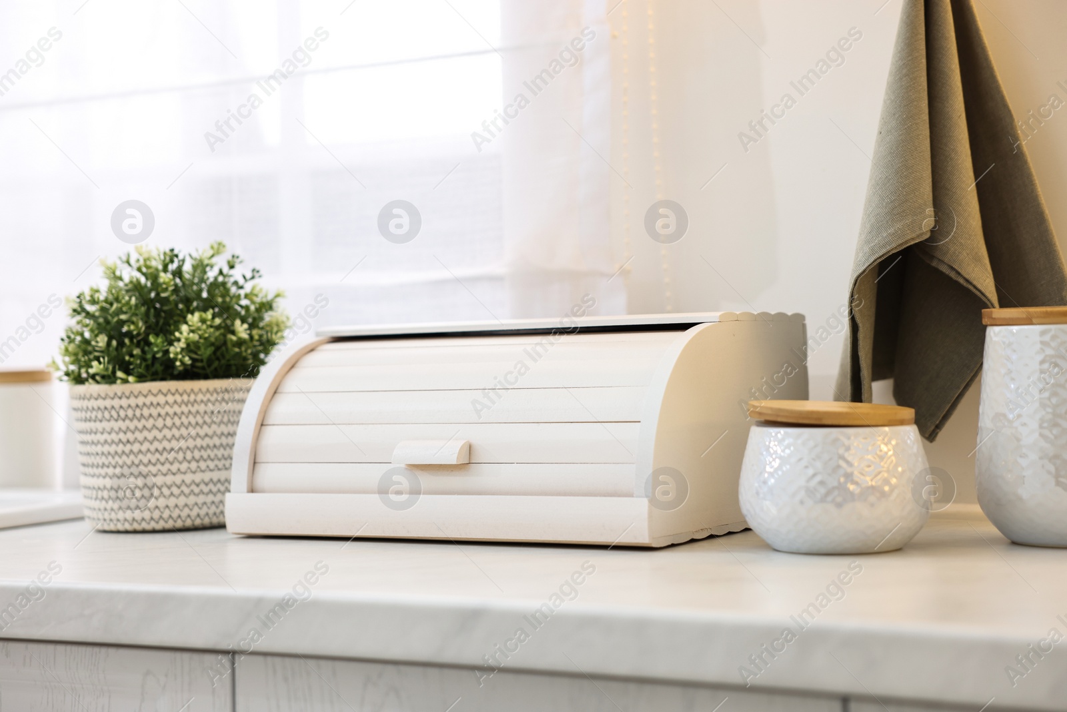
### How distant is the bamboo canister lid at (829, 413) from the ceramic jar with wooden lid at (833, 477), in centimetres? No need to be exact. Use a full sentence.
As the crow flies, the ceramic jar with wooden lid at (833, 477) to the bamboo canister lid at (829, 413) is 4cm.

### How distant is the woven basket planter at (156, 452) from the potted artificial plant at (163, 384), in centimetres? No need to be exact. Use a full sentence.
As the crow flies, the potted artificial plant at (163, 384) to the woven basket planter at (156, 452) is 6cm.

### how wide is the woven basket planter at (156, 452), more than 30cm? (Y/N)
N

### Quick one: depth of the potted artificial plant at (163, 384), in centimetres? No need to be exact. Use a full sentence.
From the viewpoint of this photo, the potted artificial plant at (163, 384) is 121cm away.

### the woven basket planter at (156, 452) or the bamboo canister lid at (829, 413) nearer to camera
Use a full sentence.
From the camera's viewpoint, the closer of the woven basket planter at (156, 452) and the bamboo canister lid at (829, 413) is the bamboo canister lid.

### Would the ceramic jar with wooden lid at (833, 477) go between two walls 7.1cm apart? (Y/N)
N

